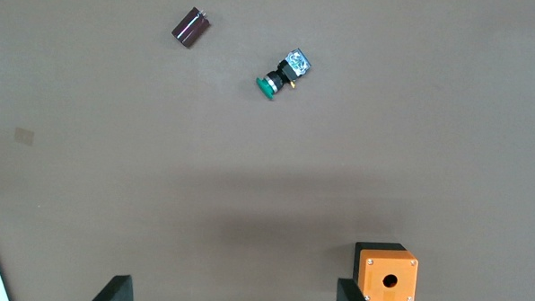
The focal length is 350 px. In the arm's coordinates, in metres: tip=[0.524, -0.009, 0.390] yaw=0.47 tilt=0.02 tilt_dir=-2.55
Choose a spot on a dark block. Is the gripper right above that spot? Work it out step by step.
Dark block: at (191, 28)
Where the gripper would land: (256, 166)
Offset right in the picture ≈ -0.091 m
Offset up in the picture ≈ 0.208 m
Picture right, in the arm's axes = (cos(yaw), sin(yaw)) = (cos(0.47), sin(0.47)) = (0.892, 0.453)
Picture up, in the arm's axes = (-sin(yaw), cos(yaw)) = (-0.453, 0.892)
Move = offset right · picture right + offset up · picture up = -0.091 · (0.892, 0.453) + 0.208 · (-0.453, 0.892) = (-0.175, 0.144) m
Goal = tip + move = (0.524, -0.009) + (-0.175, 0.144) = (0.349, 0.135) m
Length of the move = √((-0.175)² + 0.144²) = 0.227 m
Lined up (within 0.02 m)? 0.227 ≥ 0.02, so no
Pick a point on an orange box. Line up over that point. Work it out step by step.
Orange box: at (386, 277)
Where the gripper would land: (256, 166)
Offset right in the picture ≈ 0.198 m
Offset up in the picture ≈ -0.167 m
Picture right, in the arm's axes = (cos(yaw), sin(yaw)) = (cos(0.47), sin(0.47)) = (0.892, 0.453)
Picture up, in the arm's axes = (-sin(yaw), cos(yaw)) = (-0.453, 0.892)
Move = offset right · picture right + offset up · picture up = 0.198 · (0.892, 0.453) + (-0.167) · (-0.453, 0.892) = (0.252, -0.059) m
Goal = tip + move = (0.524, -0.009) + (0.252, -0.059) = (0.776, -0.068) m
Length of the move = √(0.252² + (-0.059)²) = 0.259 m
Already lined up (within 0.02 m)? 0.259 ≥ 0.02, so no
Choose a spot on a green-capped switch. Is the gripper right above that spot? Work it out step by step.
Green-capped switch: at (280, 76)
Where the gripper would land: (256, 166)
Offset right in the picture ≈ 0.037 m
Offset up in the picture ≈ 0.137 m
Picture right, in the arm's axes = (cos(yaw), sin(yaw)) = (cos(0.47), sin(0.47)) = (0.892, 0.453)
Picture up, in the arm's axes = (-sin(yaw), cos(yaw)) = (-0.453, 0.892)
Move = offset right · picture right + offset up · picture up = 0.037 · (0.892, 0.453) + 0.137 · (-0.453, 0.892) = (-0.029, 0.139) m
Goal = tip + move = (0.524, -0.009) + (-0.029, 0.139) = (0.495, 0.130) m
Length of the move = √((-0.029)² + 0.139²) = 0.142 m
Lined up (within 0.02 m)? 0.142 ≥ 0.02, so no
